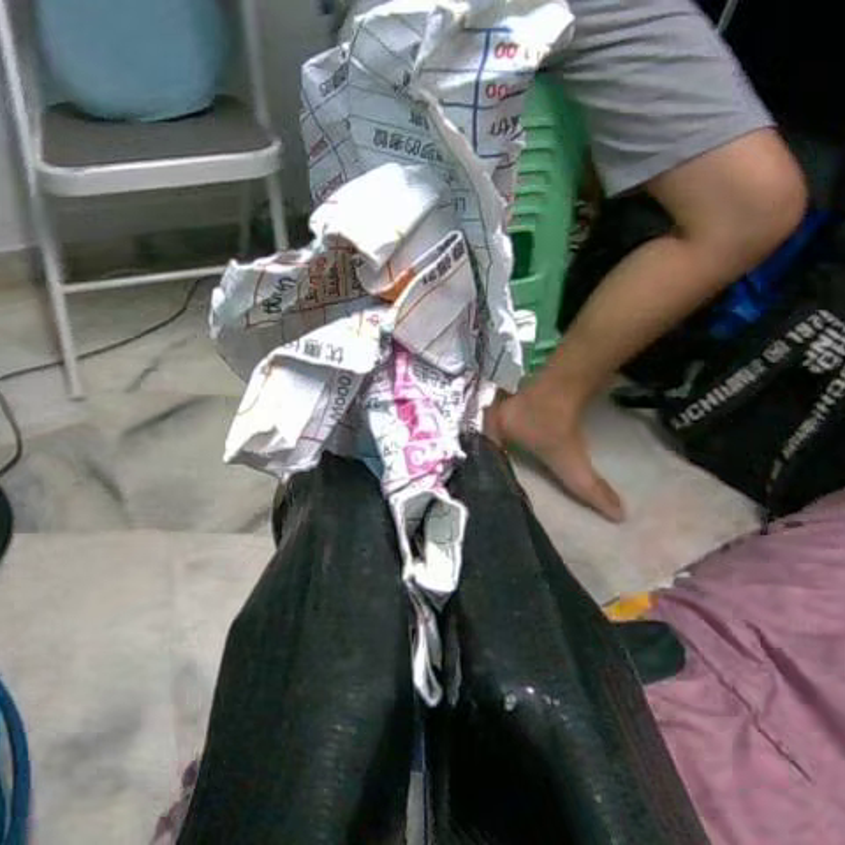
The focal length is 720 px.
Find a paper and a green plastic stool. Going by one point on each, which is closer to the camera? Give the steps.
Paper: at (375, 335), depth ≈ 7.9 cm
Green plastic stool: at (539, 194), depth ≈ 96.5 cm
Comparison: 7.9 < 96.5
Closer: paper
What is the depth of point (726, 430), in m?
1.06
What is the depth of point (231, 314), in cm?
9.5
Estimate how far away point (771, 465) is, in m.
1.01
